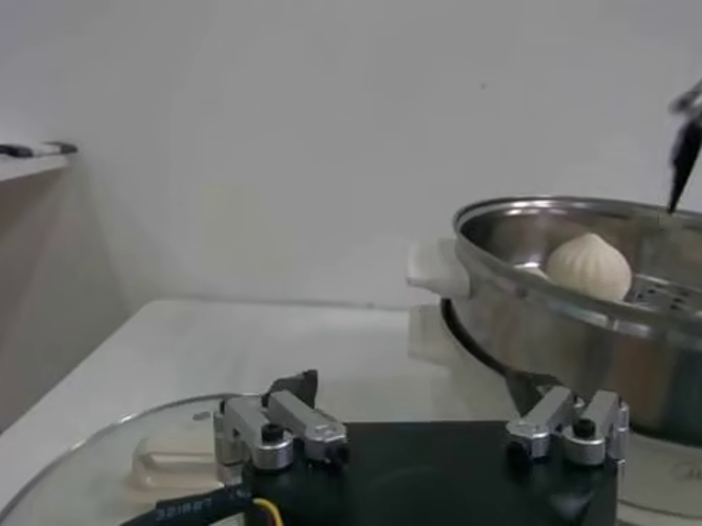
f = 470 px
In this image, the depth of point (x=96, y=102) is roughly 25.5in.
From the viewpoint of this photo, point (x=604, y=235) is 17.8in away.
The actual distance between point (x=631, y=458) and point (x=313, y=476) is close to 8.1in.
In this image, the depth of point (x=313, y=476) is roughly 5.8in.
